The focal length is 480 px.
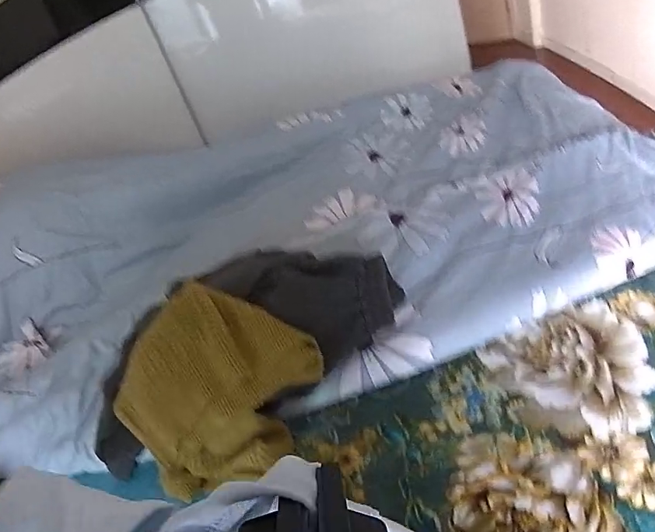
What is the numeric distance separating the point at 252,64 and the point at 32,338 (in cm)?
98.2

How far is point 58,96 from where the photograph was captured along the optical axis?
1.25 metres

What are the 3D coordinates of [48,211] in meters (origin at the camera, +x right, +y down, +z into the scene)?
(-0.633, -0.150, 0.958)

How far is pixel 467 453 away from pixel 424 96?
0.91 metres

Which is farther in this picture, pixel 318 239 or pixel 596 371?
pixel 318 239

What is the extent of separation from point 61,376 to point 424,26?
53.26 inches

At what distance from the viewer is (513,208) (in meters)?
0.77

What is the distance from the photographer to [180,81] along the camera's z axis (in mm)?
1338

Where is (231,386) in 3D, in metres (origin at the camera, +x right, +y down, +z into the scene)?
(-0.121, 0.150, 0.577)

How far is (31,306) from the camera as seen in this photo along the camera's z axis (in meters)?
0.93

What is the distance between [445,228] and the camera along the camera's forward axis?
2.533 feet

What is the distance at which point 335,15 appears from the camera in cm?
128.8

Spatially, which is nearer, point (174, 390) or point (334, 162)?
point (174, 390)

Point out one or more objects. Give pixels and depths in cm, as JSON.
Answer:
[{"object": "flowered duvet", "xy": [381, 193], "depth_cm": 90.8}, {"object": "patterned bedspread", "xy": [653, 442], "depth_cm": 47.2}, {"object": "glossy wardrobe doors", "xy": [117, 29], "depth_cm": 120.2}]

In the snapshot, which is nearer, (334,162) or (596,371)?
(596,371)

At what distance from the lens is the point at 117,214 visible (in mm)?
993

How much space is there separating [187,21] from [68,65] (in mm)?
383

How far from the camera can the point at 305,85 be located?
139.7 cm
